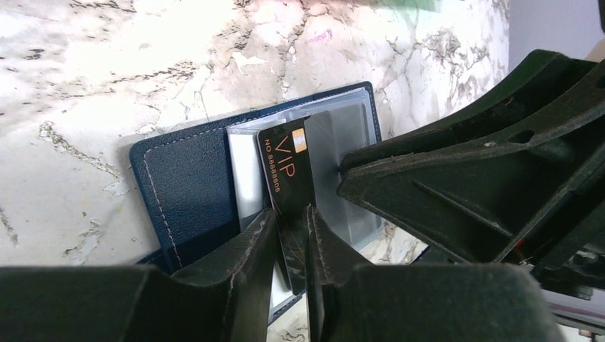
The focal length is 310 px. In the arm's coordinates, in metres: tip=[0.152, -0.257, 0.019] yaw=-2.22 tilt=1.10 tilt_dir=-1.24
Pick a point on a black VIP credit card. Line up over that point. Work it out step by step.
Black VIP credit card: at (289, 160)
Where the gripper would land: (282, 212)
Error right in the picture ~ 0.004 m
Error up in the picture ~ 0.026 m
Picture right, in the arm's axes = (cos(yaw), sin(yaw)) = (cos(-2.22), sin(-2.22)) = (-0.605, -0.797)
Picture up, in the arm's axes = (-sin(yaw), cos(yaw)) = (0.797, -0.605)
Move = error right * picture right + error up * picture up = 0.004 * (-0.605, -0.797) + 0.026 * (0.797, -0.605) = (0.018, -0.019) m
Goal = tip + move = (0.152, -0.257) + (0.018, -0.019) = (0.170, -0.276) m
Length of the move = sqrt(0.018**2 + (-0.019)**2) = 0.026 m
Lined up before the move (within 0.02 m)? 0.026 >= 0.02, so no
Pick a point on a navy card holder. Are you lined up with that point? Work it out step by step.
Navy card holder: at (185, 185)
Where the gripper would land: (282, 212)
Error right in the picture ~ -0.046 m
Error up in the picture ~ 0.016 m
Picture right, in the arm's axes = (cos(yaw), sin(yaw)) = (cos(-2.22), sin(-2.22)) = (-0.605, -0.797)
Picture up, in the arm's axes = (-sin(yaw), cos(yaw)) = (0.797, -0.605)
Move = error right * picture right + error up * picture up = -0.046 * (-0.605, -0.797) + 0.016 * (0.797, -0.605) = (0.041, 0.027) m
Goal = tip + move = (0.152, -0.257) + (0.041, 0.027) = (0.193, -0.230) m
Length of the move = sqrt(0.041**2 + 0.027**2) = 0.049 m
Lined up (within 0.02 m)? 0.049 >= 0.02, so no
